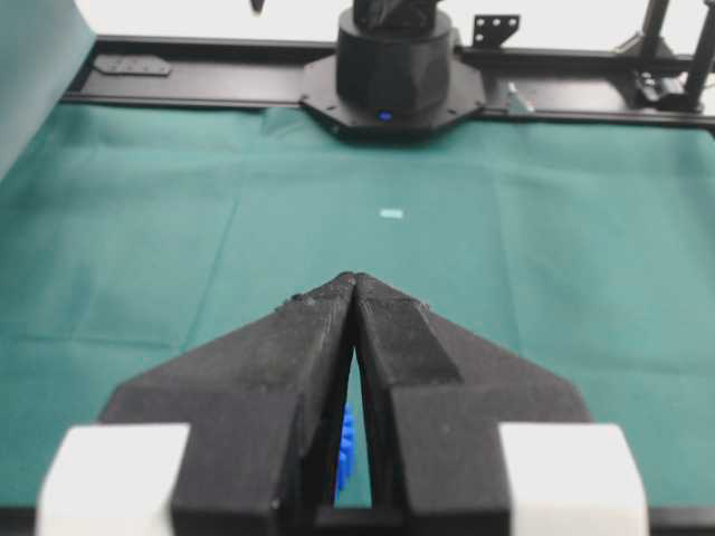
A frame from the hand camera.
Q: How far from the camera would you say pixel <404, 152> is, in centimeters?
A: 71.1 centimeters
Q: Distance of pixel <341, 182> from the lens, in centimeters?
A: 66.4 centimeters
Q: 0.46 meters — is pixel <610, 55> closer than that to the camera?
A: no
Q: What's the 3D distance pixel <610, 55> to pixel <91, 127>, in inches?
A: 24.5 inches
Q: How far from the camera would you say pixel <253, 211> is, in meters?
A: 0.624 meters
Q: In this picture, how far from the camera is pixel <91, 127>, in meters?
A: 0.715 meters
